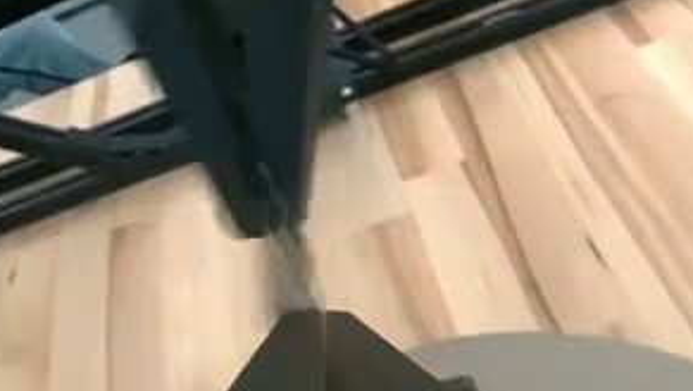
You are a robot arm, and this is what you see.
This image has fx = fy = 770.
Checking: how far is point 139,241 from point 94,284, in cm?
about 4.8 cm
What's the distance to point 529,129 from the camera position, in cm?
about 55.0 cm
In this picture, how far from the camera is point 158,237, in cm?
about 58.2 cm
how far away is point 653,22 from the camera in this shot
I need it in cm.
about 58.7 cm
Is point 94,284 less than 31 cm out from the lens? Reply YES or NO.
NO
